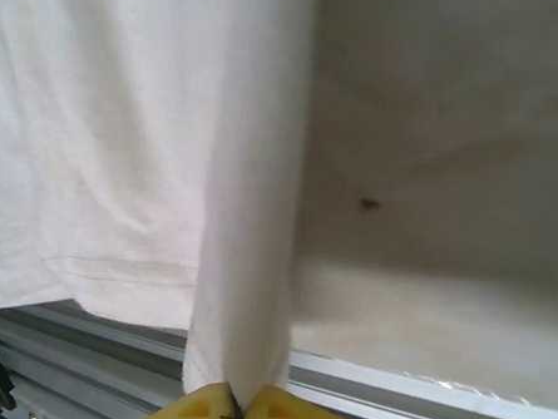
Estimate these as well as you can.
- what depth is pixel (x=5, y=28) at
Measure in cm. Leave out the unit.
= 12.8
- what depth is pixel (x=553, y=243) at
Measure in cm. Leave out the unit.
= 9.1
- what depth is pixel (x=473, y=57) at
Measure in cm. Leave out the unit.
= 8.4
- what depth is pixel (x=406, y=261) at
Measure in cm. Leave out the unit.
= 11.0
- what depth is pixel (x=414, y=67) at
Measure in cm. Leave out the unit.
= 9.0
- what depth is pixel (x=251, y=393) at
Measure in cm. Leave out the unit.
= 8.4
